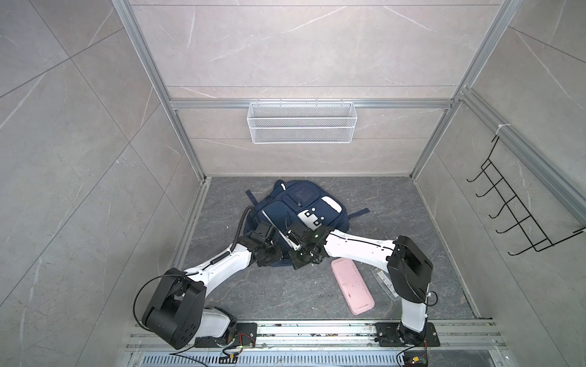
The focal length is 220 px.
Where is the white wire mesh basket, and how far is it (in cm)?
(336, 124), 90.6 cm
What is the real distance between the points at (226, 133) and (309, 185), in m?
0.468
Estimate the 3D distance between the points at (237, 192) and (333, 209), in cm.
50.5
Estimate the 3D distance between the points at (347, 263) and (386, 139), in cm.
62.7
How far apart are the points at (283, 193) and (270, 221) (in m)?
0.170
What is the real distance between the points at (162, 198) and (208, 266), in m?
0.580
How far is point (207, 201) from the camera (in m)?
1.127
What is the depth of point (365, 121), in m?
1.018
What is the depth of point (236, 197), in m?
1.141
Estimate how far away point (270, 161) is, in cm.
119.5
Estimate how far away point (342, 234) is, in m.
0.602
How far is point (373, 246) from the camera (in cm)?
52.9
